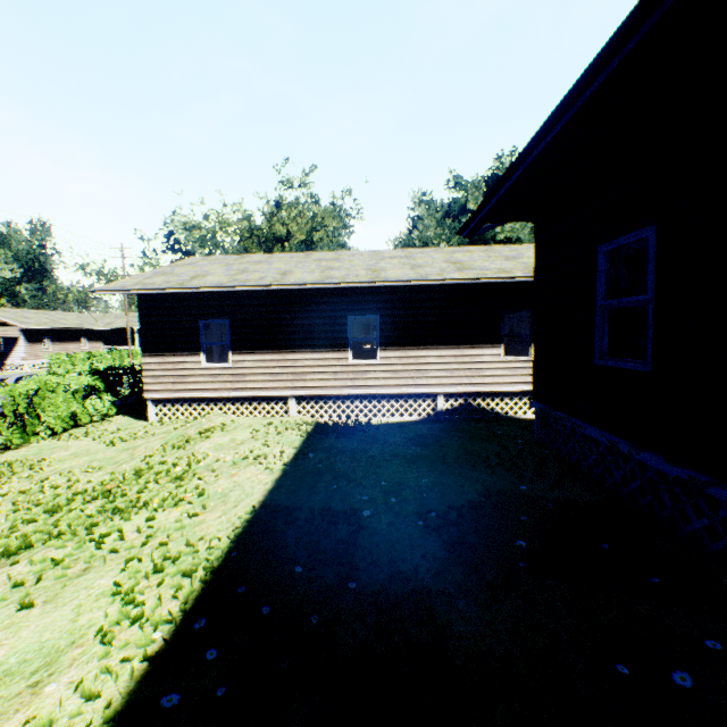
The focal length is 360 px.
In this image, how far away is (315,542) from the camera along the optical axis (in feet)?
12.4

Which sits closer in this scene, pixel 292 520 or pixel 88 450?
pixel 292 520

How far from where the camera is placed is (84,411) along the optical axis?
43.6 ft

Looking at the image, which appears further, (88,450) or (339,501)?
(88,450)

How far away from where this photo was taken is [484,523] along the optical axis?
158 inches

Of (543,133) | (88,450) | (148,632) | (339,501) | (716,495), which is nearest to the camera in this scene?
(148,632)

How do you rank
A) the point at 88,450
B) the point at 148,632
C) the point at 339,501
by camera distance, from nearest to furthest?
1. the point at 148,632
2. the point at 339,501
3. the point at 88,450

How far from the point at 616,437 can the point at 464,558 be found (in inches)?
105

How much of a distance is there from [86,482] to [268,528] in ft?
15.7

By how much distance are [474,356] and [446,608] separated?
9821 millimetres

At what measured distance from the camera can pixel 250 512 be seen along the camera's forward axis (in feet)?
14.7

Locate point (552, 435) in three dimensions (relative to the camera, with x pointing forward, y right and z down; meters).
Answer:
(6.52, 3.39, 1.29)

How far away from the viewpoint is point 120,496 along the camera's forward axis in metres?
5.37

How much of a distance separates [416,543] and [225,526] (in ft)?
7.19

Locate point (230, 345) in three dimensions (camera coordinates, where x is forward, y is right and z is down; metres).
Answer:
(12.26, -4.50, -0.59)

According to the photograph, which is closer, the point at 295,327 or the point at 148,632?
the point at 148,632

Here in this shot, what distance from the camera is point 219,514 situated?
451 cm

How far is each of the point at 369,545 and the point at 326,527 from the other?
0.57 m

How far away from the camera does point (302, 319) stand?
12102 millimetres

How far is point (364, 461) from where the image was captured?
621 centimetres

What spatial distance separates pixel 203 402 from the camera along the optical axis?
495 inches

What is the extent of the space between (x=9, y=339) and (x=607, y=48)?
50.9m

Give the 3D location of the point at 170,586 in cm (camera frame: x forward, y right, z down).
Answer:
(319, -169, 196)
